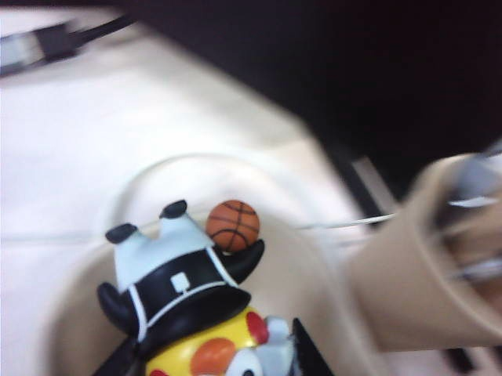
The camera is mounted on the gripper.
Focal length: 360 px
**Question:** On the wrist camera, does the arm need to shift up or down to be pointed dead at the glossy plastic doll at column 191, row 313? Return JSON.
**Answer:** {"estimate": "up"}

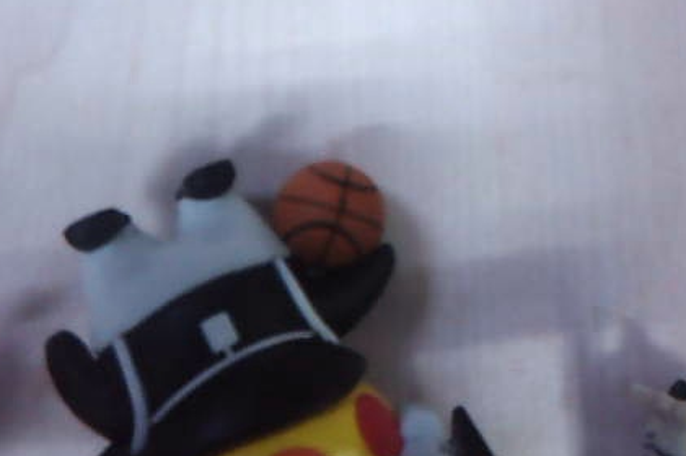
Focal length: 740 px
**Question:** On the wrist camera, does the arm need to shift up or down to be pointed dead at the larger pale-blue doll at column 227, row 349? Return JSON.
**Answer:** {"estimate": "up"}

